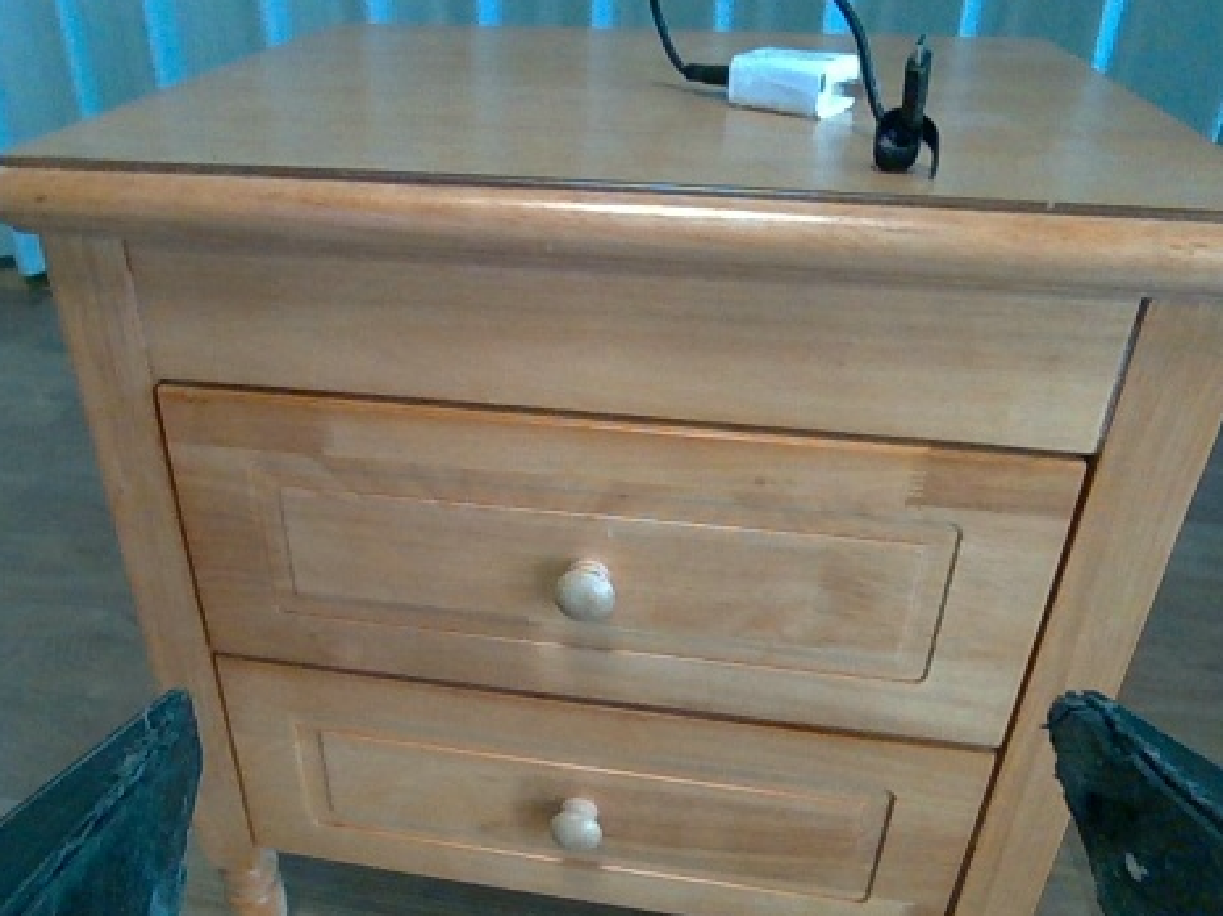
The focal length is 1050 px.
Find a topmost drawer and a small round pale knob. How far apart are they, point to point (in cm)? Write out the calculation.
Topmost drawer: at (561, 335), depth: about 39.6 cm
Small round pale knob: at (585, 593), depth: about 42.9 cm
Gap in the image plane: about 10.1 cm
Depth gap = 42.9 - 39.6 = 3.3 cm
Straight-line distance = sqrt(gap in the image plane^2 + depth gap^2) = sqrt(10.1^2 + 3.3^2) = 10.6 cm
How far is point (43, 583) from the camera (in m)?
1.01
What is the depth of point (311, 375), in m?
0.43
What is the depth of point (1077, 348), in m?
0.36
